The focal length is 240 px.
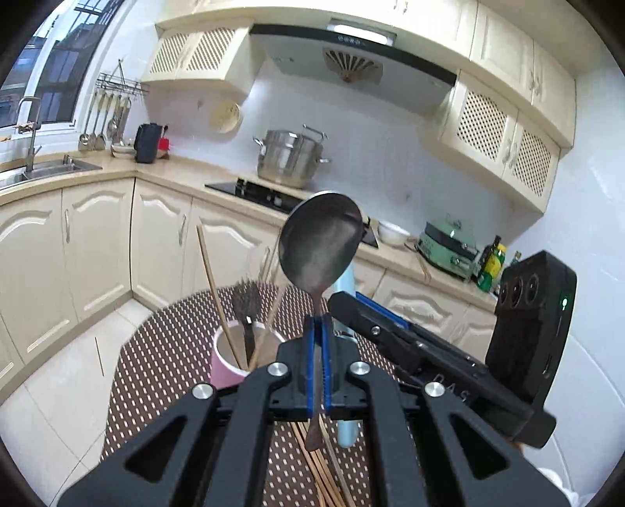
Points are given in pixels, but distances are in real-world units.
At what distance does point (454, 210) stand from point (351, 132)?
732mm

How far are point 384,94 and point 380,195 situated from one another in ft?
1.94

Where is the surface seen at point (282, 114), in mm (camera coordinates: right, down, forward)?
(-185, -857, 1205)

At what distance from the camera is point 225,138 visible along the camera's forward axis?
1.30 meters

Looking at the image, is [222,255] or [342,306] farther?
[222,255]

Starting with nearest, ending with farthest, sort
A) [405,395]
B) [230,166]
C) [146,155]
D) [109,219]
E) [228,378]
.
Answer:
1. [405,395]
2. [228,378]
3. [109,219]
4. [146,155]
5. [230,166]

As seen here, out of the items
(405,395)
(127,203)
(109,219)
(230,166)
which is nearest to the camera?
(405,395)

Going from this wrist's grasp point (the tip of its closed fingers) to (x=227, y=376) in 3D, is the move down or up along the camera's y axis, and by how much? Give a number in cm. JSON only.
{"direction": "down", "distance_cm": 7.5}

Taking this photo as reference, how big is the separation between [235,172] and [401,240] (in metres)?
1.03

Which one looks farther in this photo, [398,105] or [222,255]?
[398,105]

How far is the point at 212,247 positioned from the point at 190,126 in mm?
1039

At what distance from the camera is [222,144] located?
1315mm

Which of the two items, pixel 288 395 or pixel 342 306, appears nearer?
pixel 288 395

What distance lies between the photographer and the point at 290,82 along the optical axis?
1129mm

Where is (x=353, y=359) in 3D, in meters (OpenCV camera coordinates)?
(0.015, 0.039, 0.088)

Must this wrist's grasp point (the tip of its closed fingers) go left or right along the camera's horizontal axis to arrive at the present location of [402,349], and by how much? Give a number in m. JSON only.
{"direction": "right", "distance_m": 0.046}

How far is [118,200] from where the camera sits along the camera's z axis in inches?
32.06

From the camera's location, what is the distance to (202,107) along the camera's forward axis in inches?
48.77

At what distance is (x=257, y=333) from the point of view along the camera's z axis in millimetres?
258

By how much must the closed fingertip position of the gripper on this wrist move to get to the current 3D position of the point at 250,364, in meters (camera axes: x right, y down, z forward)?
(-0.070, 0.080, 0.112)

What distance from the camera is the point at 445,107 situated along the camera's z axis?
31.82 inches

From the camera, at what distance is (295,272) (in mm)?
135

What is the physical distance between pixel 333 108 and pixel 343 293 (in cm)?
133.1

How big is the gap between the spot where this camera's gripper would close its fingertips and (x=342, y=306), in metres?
0.03

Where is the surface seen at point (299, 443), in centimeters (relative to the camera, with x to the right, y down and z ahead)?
(-1.9, 22.2, 23.0)

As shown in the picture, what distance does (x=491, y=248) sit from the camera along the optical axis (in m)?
0.93

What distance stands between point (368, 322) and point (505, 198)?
1503 millimetres
